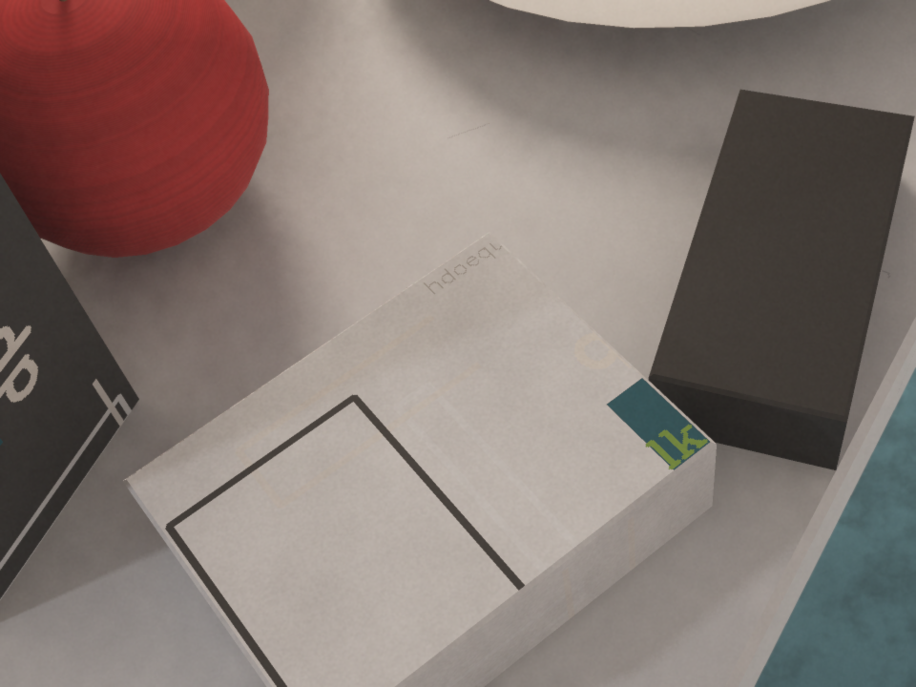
> what's the real distance the spot at (x=844, y=684) to the spot at (x=272, y=76)
Give it in m. Tell me briefly.
I'd say 0.755 m.
> What's the distance to the box near (x=428, y=486) from the camera position, in m? Tell me briefly.
Depth: 0.247 m.
> How do the spot at (x=675, y=168) and the spot at (x=585, y=581) compare, which is closer to the camera? Tell me briefly.
The spot at (x=585, y=581) is the nearer one.
